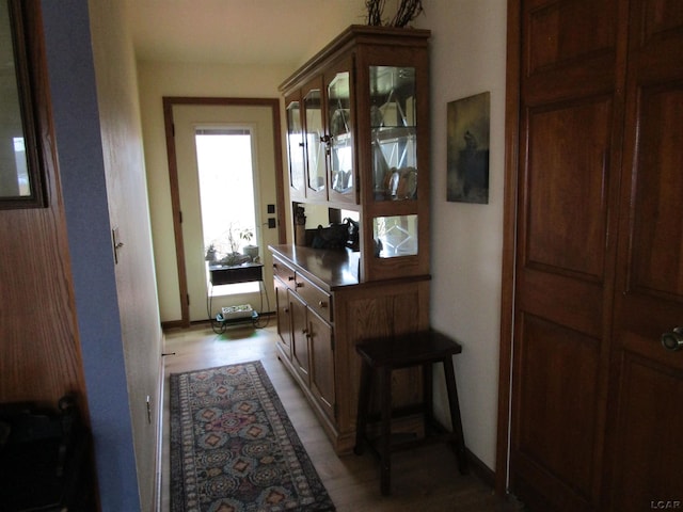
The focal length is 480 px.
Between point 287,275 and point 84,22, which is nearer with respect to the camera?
point 84,22

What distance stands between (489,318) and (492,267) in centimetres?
23

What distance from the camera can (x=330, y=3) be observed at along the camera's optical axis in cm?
338

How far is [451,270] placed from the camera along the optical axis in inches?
90.9

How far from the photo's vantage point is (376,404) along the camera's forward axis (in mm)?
2477

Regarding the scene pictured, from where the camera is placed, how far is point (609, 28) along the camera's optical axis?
1.42 m

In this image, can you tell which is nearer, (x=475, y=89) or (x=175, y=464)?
(x=475, y=89)

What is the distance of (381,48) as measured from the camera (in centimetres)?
220

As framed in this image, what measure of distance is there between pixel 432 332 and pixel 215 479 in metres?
1.28

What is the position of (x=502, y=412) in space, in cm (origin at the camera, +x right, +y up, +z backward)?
(68, -66, -202)

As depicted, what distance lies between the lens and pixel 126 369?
1513mm

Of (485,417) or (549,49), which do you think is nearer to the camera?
(549,49)

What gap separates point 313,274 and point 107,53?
1383mm

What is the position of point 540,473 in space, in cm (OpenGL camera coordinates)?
(78, -85, -187)

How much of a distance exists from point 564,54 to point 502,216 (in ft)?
2.04

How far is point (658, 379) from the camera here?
53.5 inches

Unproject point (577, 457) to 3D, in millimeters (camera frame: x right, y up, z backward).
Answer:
(838, -713, -1685)

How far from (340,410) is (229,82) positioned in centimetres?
338

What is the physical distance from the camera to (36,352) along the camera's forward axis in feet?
4.70

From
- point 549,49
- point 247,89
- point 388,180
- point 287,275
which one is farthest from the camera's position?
point 247,89

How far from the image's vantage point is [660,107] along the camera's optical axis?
4.26 ft

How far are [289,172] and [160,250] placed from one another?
162 cm

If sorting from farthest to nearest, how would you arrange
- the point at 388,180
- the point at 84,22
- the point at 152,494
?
the point at 388,180, the point at 152,494, the point at 84,22
